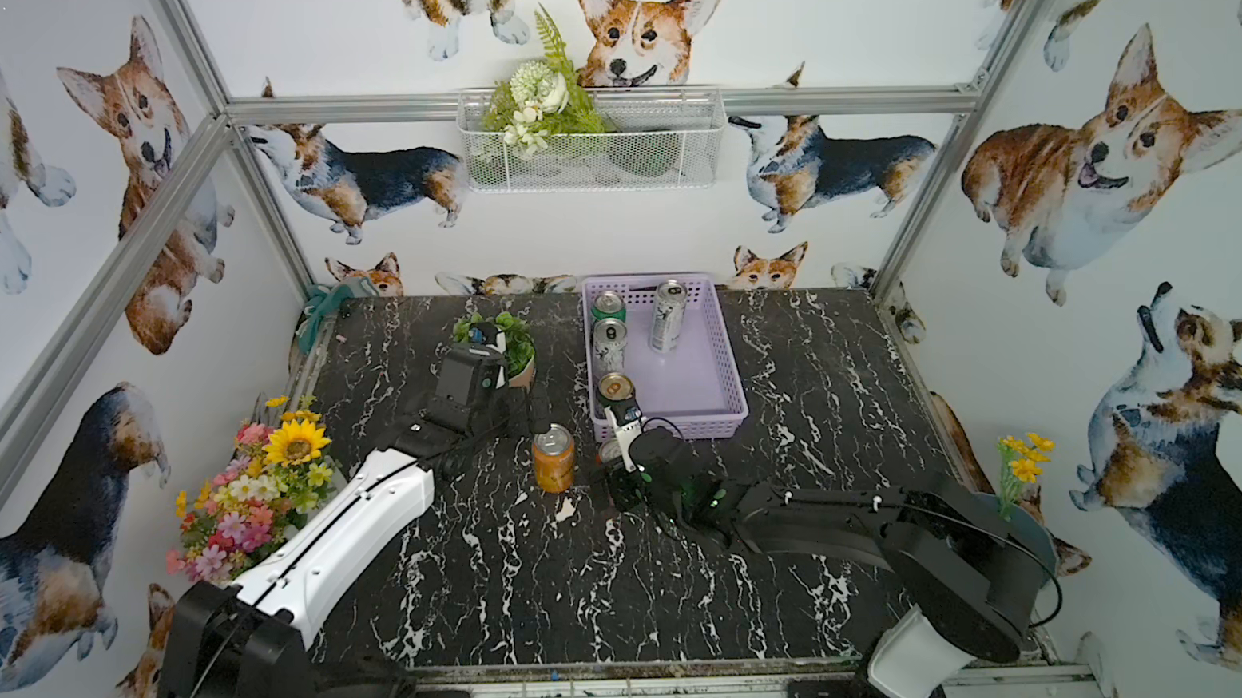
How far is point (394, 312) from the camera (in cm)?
122.7
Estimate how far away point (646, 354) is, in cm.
114.5
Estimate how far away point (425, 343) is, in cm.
116.8
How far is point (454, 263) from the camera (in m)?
1.217
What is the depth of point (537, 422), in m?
0.763
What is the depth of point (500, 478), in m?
0.977
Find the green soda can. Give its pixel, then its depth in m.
(608, 303), 1.074 m
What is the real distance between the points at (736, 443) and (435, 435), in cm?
59.5
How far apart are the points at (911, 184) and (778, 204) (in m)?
0.238
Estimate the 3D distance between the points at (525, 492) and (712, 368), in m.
0.425
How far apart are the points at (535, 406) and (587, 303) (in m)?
0.398
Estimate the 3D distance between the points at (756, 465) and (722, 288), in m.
0.434
